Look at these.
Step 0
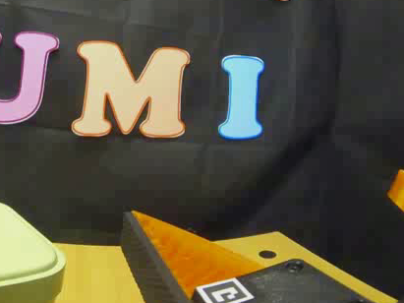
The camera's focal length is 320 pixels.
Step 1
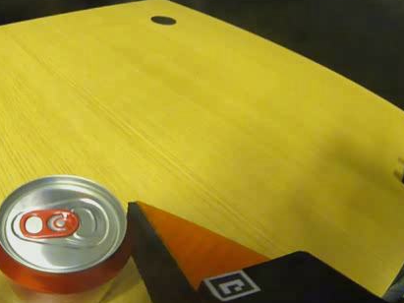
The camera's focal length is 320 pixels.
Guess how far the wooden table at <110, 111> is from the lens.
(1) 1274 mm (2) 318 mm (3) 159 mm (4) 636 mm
2
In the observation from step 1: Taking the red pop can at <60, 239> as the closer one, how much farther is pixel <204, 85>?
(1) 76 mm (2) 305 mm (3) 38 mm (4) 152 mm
2
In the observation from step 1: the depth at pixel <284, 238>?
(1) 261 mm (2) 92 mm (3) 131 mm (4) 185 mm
1
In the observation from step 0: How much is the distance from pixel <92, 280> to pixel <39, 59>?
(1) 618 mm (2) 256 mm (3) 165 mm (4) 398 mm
1
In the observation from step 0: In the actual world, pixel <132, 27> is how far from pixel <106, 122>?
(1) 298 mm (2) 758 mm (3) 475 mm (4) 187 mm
1
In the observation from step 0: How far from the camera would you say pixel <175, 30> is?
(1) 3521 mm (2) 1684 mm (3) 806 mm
3
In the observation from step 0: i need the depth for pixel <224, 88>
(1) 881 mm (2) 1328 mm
1
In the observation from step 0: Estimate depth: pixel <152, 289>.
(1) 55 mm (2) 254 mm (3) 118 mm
3
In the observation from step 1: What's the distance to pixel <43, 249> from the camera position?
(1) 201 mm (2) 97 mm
2
